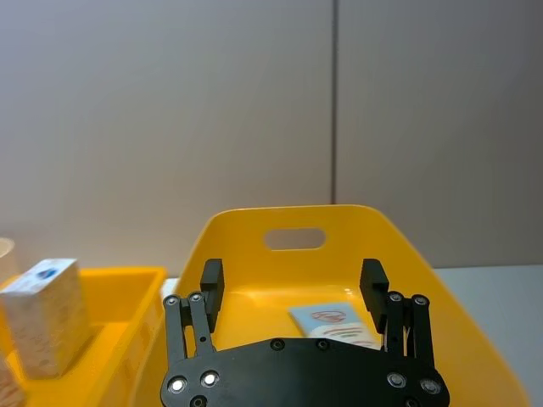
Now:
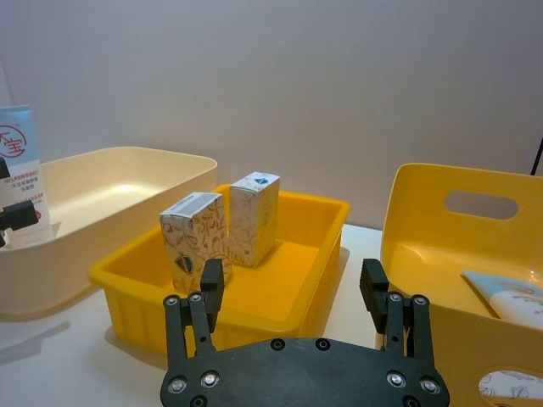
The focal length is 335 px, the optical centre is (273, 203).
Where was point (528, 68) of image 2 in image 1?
[304, 110]
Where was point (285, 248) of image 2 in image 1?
[106, 332]
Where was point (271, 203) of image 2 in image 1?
[69, 293]
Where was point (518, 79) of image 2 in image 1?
[299, 120]
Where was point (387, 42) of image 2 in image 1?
[174, 94]
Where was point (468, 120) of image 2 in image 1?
[269, 160]
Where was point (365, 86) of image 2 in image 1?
[164, 139]
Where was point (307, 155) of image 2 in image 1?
[123, 216]
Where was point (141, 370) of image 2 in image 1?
out of view
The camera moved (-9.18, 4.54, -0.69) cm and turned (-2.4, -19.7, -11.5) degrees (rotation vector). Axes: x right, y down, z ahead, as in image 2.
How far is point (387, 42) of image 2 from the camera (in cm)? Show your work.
In image 1: (174, 94)
Lens distortion: small
Without the rotation = (174, 94) rotated by (2.4, 19.7, 11.5) degrees = (315, 76)
Parallax in x = 315 - 387 = -72 px
Pixels from centre = 315 - 273 = 42 px
Depth = (focal length * move right - pixels from centre * move ahead) / parallax = (335 * (-9.18) - 42 * (-0.69)) / (-72) = (-3075.3 - (-28.98)) / (-72) = -3046.32 / (-72) = 42.3 cm
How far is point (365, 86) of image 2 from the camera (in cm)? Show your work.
In image 1: (164, 139)
Lens distortion: small
Without the rotation = (164, 139) rotated by (2.4, 19.7, 11.5) degrees = (297, 119)
Parallax in x = 297 - 365 = -68 px
Pixels from centre = 297 - 273 = 24 px
Depth = (focal length * move right - pixels from centre * move ahead) / parallax = (335 * (-9.18) - 24 * (-0.69)) / (-68) = (-3075.3 - (-16.56)) / (-68) = -3058.74 / (-68) = 45.0 cm
